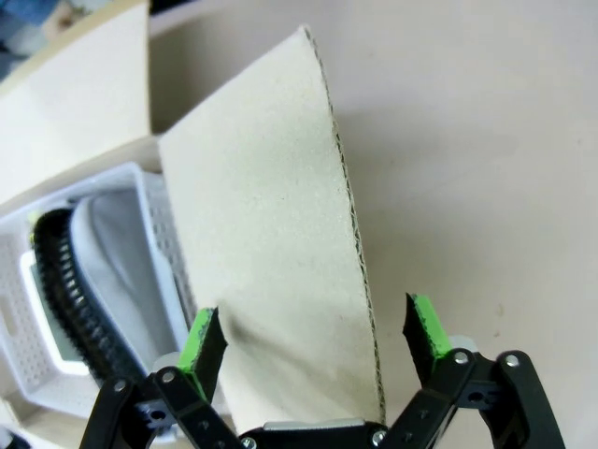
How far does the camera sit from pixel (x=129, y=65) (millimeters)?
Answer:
Estimated at 182 mm.
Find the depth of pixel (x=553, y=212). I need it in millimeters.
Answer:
Close to 229 mm.
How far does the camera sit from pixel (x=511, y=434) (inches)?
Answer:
Close to 2.8 in.
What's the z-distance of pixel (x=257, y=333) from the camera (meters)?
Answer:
0.140 m.
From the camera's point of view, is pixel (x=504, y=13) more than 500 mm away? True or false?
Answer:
false
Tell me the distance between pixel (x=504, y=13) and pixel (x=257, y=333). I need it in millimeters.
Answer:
roughly 310 mm
